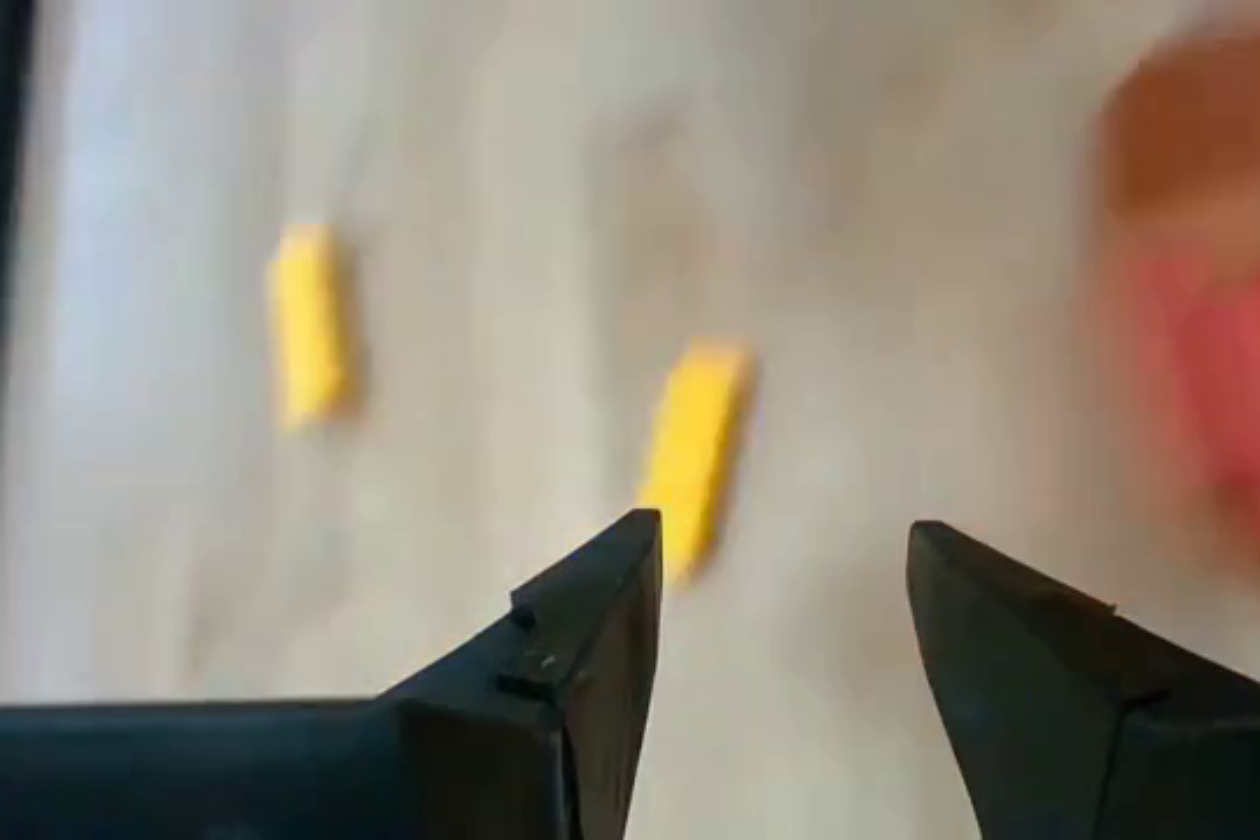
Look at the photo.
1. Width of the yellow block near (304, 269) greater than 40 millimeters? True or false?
false
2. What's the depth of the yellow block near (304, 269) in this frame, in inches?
12.3 inches
